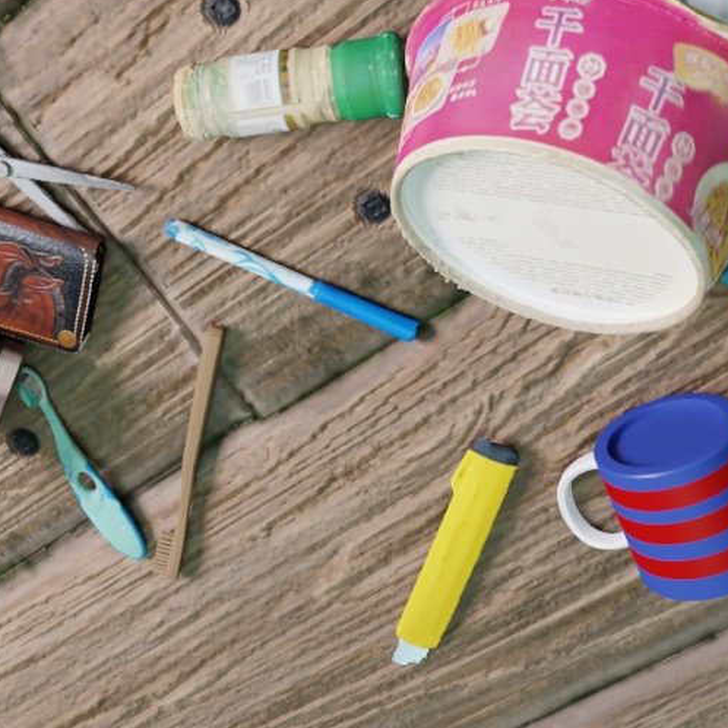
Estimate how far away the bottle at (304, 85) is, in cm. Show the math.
Edges: (173, 102), (406, 73)
Real size across the line of sight ≈ 11.3 cm
Size in pixels = √((406 - 173)² + (102 - 73)²) = 235 px
Focal length ≈ 1340 px
Depth = focal length × real size / size in pixels = 1340 × 11.3 / 235 = 64.4 cm
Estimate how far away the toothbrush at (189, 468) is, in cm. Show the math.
Edges: (218, 325), (165, 576)
Real size across the line of sight ≈ 14.3 cm
Size in pixels = √((218 - 165)² + (576 - 325)²) = 257 px
Depth = focal length × real size / size in pixels = 1340 × 14.3 / 257 = 74.6 cm
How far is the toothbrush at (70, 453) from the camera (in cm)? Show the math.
Edges: (18, 373), (137, 559)
Real size across the line of sight ≈ 12.5 cm
Size in pixels = √((137 - 18)² + (559 - 373)²) = 221 px
Depth = focal length × real size / size in pixels = 1340 × 12.5 / 221 = 75.8 cm
